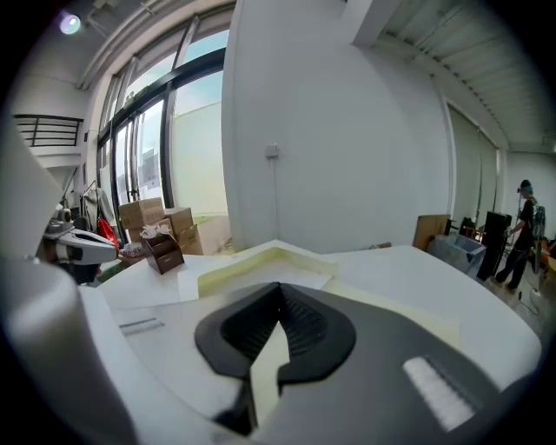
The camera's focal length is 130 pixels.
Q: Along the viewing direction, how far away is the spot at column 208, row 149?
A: around 120.4 centimeters
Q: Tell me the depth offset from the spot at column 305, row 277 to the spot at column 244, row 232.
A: around 70.0 centimeters
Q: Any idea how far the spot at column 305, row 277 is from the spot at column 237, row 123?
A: around 107.2 centimeters
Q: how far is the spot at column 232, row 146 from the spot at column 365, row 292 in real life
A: around 108.8 centimeters
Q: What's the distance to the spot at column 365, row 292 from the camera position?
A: around 24.7 centimeters
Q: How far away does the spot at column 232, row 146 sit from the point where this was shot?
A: around 86.4 centimeters
